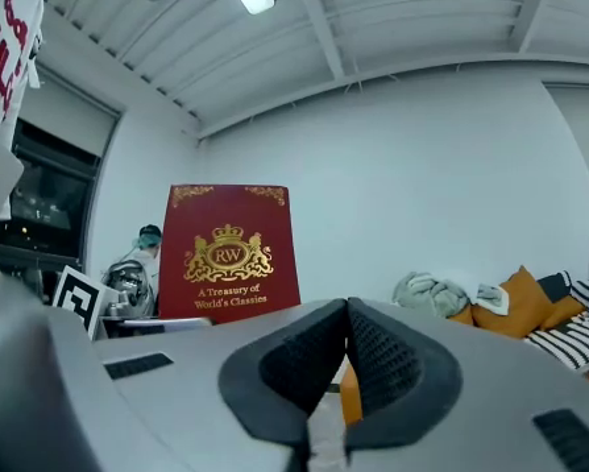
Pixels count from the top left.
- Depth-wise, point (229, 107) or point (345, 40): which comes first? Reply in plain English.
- Pretty sure it's point (345, 40).
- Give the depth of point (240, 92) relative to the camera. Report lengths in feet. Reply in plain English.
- It's 6.4 feet away.
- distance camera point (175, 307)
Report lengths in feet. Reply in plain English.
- Its depth is about 0.9 feet.
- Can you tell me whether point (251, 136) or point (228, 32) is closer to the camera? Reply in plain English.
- That's point (228, 32).
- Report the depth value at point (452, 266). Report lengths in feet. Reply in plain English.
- Estimated at 3.8 feet.
